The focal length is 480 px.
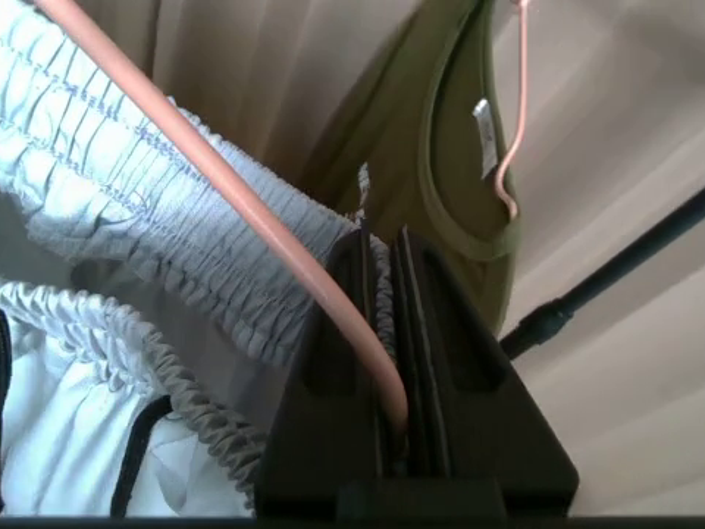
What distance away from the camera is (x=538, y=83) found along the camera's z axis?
556mm

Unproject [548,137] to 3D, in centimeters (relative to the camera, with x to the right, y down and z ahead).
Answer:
(24.1, -15.5, 58.9)

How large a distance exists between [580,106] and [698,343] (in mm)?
394

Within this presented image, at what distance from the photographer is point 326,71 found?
24.66 inches

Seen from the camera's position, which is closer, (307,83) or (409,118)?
(409,118)

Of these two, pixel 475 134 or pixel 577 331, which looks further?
pixel 577 331

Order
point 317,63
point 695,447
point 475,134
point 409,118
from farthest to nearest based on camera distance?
point 695,447 > point 317,63 > point 409,118 > point 475,134

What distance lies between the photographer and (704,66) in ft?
1.571

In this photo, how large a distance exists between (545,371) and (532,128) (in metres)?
0.435

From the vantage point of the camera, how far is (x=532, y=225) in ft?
2.204

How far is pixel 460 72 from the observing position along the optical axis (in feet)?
1.316

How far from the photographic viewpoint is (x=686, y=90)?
19.52 inches

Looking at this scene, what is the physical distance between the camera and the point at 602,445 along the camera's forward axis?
915 millimetres

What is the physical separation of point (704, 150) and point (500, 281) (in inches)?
15.77

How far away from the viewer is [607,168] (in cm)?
57.6

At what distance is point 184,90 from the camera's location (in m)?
0.697

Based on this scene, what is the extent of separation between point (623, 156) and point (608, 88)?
3.19 inches

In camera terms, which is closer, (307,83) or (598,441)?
(307,83)

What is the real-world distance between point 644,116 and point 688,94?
0.142 ft

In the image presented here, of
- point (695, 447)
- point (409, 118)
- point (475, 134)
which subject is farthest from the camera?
point (695, 447)

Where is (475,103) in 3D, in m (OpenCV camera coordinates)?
(0.094, -0.122, 0.365)

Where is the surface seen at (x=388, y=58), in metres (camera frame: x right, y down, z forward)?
(0.045, -0.253, 0.590)

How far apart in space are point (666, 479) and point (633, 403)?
0.245 m
